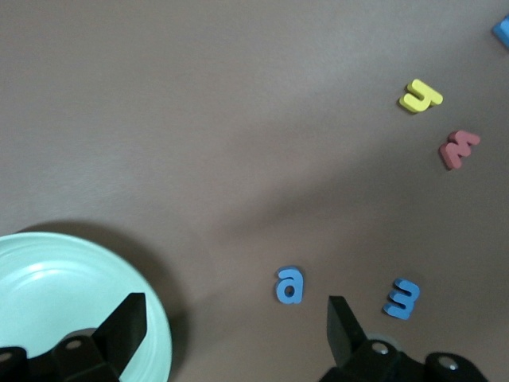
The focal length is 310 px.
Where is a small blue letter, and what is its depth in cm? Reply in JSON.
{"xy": [290, 284], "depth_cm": 28.2}
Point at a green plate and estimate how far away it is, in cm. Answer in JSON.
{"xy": [62, 282], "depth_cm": 26.1}
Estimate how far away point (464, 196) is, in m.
0.30
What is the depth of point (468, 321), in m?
0.32
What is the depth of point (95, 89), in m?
0.25
